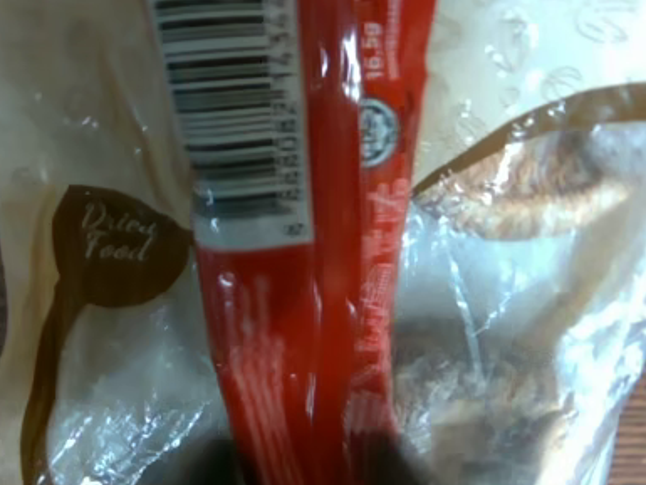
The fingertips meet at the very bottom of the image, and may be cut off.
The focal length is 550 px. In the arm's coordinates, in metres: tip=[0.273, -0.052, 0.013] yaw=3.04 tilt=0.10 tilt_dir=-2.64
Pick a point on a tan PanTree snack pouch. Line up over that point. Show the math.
Tan PanTree snack pouch: at (626, 94)
Where the gripper would land: (293, 466)
Gap right in the picture ~ 0.061 m
Gap up in the picture ~ 0.062 m
Picture right, in the arm's axes = (cos(yaw), sin(yaw)) = (cos(3.04), sin(3.04)) = (-0.995, 0.101)
Picture up, in the arm's axes = (-sin(yaw), cos(yaw)) = (-0.101, -0.995)
Move = gap right * picture right + gap up * picture up = 0.061 * (-0.995, 0.101) + 0.062 * (-0.101, -0.995) = (-0.067, -0.056) m
Goal = tip + move = (0.273, -0.052) + (-0.067, -0.056) = (0.206, -0.108) m
Distance to move = sqrt((-0.067)**2 + (-0.056)**2) = 0.087 m
Lined up to begin with (within 0.02 m)? 0.087 >= 0.02, so no
